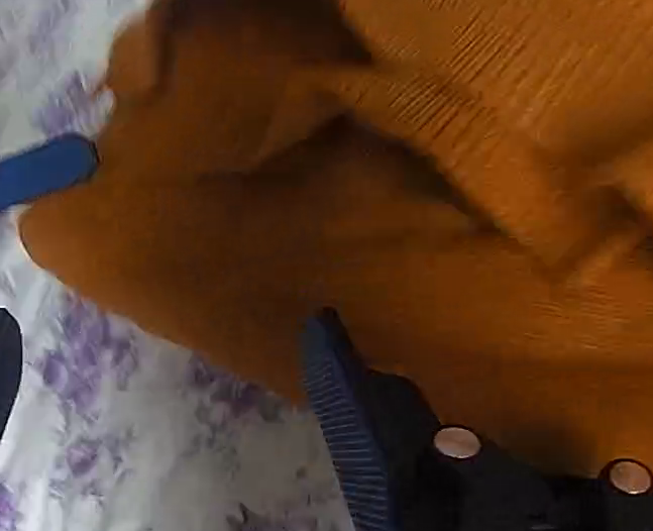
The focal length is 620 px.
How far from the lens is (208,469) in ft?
0.56

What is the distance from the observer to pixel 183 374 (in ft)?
0.62

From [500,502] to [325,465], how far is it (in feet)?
0.28

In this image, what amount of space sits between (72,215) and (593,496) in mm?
195

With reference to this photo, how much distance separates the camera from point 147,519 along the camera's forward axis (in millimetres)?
175

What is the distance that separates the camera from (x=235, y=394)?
0.18m

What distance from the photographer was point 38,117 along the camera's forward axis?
0.33 metres

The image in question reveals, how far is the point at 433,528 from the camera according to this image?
7.2 cm

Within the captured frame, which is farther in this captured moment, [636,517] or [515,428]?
[515,428]

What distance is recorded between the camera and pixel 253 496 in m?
0.16

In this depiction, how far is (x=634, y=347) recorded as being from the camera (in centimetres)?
9.7

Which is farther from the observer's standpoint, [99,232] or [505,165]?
[99,232]

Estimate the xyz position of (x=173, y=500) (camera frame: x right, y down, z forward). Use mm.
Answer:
(-42, 71, 172)

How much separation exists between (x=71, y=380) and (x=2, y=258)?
0.384 ft

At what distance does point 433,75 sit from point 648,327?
0.06 m

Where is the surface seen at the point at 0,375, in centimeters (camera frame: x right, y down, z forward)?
(-5.3, 2.0, 9.3)

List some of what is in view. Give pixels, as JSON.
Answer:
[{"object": "garment", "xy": [617, 185]}]
